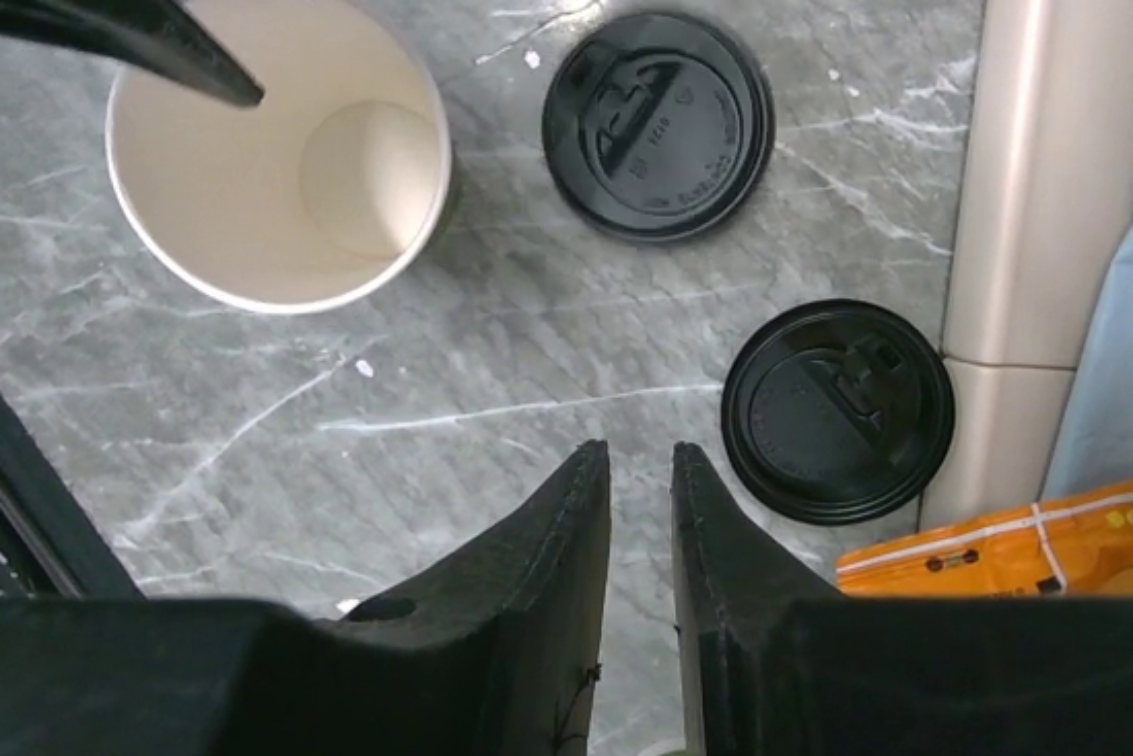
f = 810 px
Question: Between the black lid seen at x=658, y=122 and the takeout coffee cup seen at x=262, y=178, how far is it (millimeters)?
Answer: Looks like 144 millimeters.

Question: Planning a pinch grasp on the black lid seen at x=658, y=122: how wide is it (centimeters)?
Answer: I'd put it at 8.6 centimeters.

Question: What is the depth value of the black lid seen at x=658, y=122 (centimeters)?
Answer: Its depth is about 31.1 centimeters.

